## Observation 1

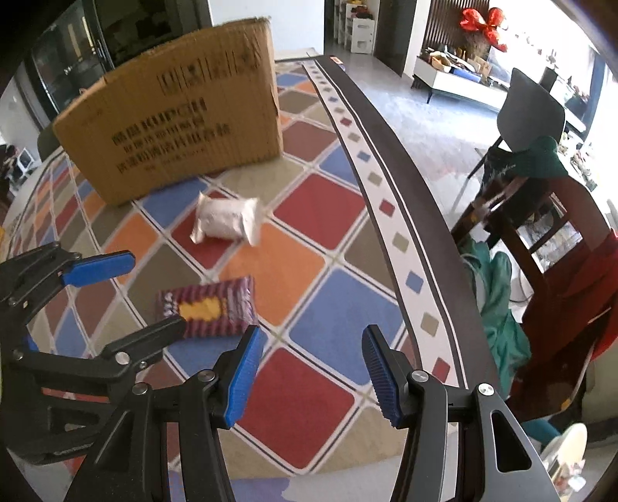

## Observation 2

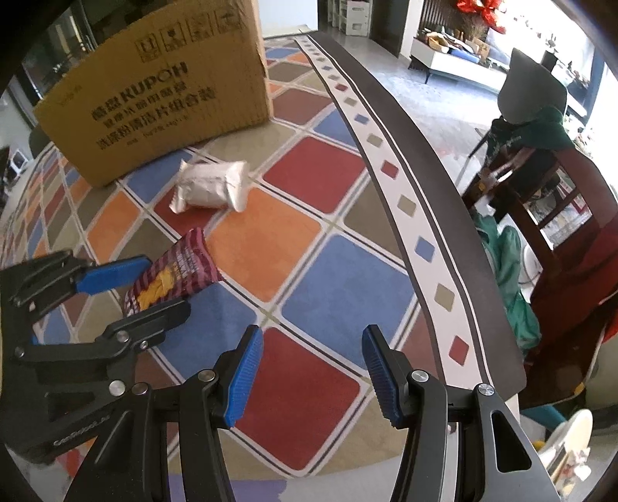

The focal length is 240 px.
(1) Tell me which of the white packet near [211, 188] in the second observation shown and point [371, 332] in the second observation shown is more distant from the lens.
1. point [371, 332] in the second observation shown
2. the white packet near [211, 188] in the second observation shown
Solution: 2. the white packet near [211, 188] in the second observation shown
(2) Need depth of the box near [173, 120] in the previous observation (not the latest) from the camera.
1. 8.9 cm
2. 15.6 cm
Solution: 2. 15.6 cm
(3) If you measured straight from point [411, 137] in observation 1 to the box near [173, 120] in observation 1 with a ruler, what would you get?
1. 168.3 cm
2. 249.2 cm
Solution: 1. 168.3 cm
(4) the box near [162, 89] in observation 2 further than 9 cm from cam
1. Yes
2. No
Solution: 1. Yes
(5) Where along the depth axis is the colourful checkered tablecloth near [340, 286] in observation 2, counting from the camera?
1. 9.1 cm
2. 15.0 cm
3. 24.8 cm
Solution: 2. 15.0 cm
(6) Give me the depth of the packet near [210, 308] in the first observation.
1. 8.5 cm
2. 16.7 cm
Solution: 2. 16.7 cm
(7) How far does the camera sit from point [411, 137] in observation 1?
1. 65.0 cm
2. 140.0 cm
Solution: 2. 140.0 cm
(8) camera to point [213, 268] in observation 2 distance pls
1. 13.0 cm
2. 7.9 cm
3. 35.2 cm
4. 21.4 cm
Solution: 1. 13.0 cm
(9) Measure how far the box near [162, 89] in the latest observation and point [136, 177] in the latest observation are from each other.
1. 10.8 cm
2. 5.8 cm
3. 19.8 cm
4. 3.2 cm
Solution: 1. 10.8 cm
